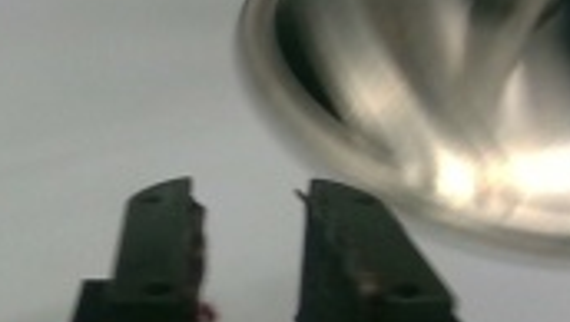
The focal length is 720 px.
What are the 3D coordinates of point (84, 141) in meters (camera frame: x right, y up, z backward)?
(-0.050, 0.005, -0.175)

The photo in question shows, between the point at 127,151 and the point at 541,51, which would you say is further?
the point at 541,51

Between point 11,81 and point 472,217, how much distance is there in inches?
4.77

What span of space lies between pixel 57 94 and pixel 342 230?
0.120 m

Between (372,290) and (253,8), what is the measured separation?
0.158 meters

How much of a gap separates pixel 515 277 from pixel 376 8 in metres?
0.097

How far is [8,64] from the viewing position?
0.190 meters

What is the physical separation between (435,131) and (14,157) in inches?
4.21

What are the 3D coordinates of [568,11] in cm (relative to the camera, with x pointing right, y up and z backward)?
(8.7, 4.6, -24.4)

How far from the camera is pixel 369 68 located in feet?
0.685

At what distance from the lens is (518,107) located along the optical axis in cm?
20.7

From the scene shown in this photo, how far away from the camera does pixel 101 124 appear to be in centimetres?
18.0

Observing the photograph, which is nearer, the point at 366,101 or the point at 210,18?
the point at 366,101

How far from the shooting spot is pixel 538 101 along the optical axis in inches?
8.29

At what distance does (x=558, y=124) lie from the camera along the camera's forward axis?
8.06 inches

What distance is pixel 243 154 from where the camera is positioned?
181mm

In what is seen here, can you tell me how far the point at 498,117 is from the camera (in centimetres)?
20.2

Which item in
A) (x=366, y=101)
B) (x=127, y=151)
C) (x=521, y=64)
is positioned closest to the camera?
(x=127, y=151)

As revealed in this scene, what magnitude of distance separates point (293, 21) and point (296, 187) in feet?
0.208

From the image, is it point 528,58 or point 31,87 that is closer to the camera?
point 31,87

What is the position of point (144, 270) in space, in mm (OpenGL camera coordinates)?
(-16, -12, -78)

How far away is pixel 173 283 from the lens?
76 mm

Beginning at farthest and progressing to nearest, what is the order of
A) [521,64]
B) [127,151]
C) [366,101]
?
1. [521,64]
2. [366,101]
3. [127,151]
